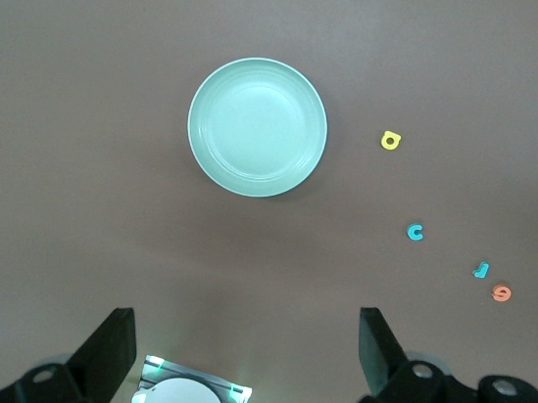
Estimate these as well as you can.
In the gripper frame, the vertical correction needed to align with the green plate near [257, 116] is 4.3 in up.
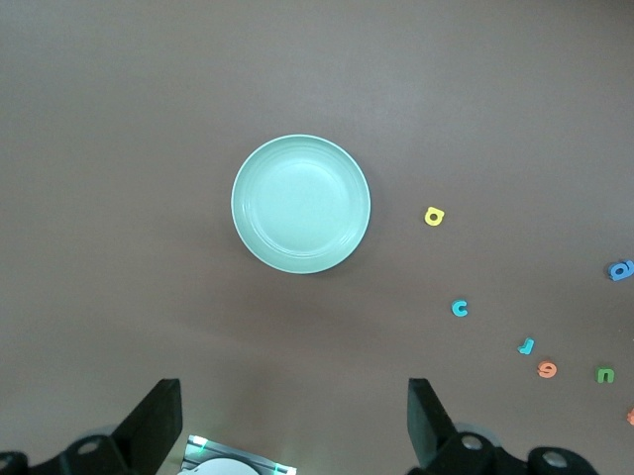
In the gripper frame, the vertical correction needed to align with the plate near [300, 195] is 3.7 in up.
